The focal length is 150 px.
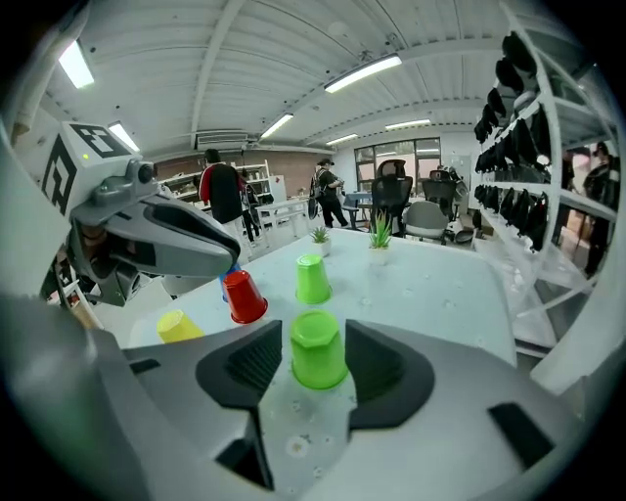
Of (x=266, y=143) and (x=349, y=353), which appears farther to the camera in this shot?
(x=266, y=143)

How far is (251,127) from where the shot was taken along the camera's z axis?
3022mm

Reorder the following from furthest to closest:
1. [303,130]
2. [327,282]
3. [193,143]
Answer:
[303,130], [193,143], [327,282]

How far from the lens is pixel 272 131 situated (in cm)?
290.1

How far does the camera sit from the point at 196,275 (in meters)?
0.093

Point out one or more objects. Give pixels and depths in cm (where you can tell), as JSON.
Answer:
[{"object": "yellow cup", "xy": [179, 325]}, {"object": "red cup", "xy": [245, 296], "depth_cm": 22.3}]

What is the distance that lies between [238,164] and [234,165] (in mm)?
455

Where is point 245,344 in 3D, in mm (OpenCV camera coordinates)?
(-30, 43, 54)

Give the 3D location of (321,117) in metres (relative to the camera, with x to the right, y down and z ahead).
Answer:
(0.222, -3.410, 3.121)

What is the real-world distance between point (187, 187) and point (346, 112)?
430.6 cm

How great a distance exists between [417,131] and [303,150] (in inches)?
155.17

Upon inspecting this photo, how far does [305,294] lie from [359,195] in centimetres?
334.6

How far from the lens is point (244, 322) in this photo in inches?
8.94

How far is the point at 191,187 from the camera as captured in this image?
279.0 cm

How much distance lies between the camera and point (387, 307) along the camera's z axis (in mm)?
225

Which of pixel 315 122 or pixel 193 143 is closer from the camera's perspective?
pixel 193 143

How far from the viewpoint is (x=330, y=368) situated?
4.63 inches

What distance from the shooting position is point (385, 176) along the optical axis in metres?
1.060
